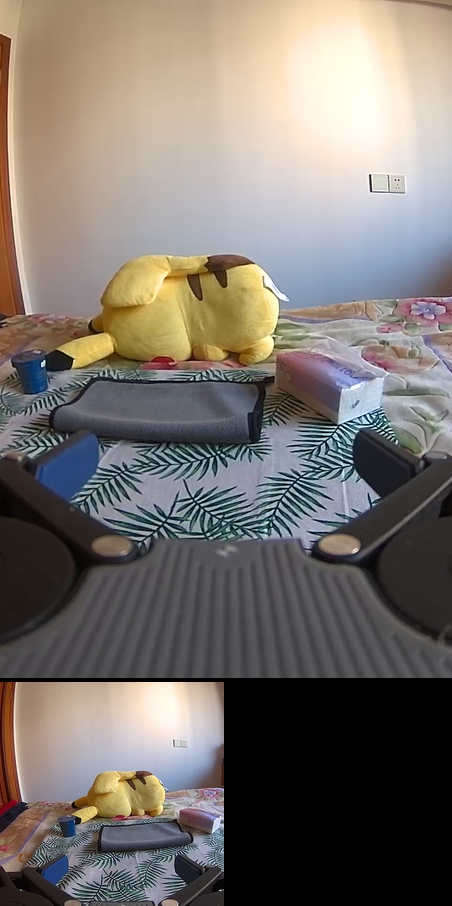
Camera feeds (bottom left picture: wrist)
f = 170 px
1. Compute the real length of the blue cup at <67, 827>. Report lengths in cm. Number only.
7.9
2. Seen from the camera, which is farther off, the yellow plush toy at <125, 797> or the blue cup at <67, 827>?
yellow plush toy
3. Exceeds 40 cm in width: the yellow plush toy at <125, 797>? Answer yes or no.
No.
4. The leaf-print cloth at <112, 877> and the grey towel at <143, 837>: which one is nearer to the camera?
leaf-print cloth
5. how far away is the tissue pack at <200, 820> from the camera in this shot
Report lengths in cm. Number only.
55.3
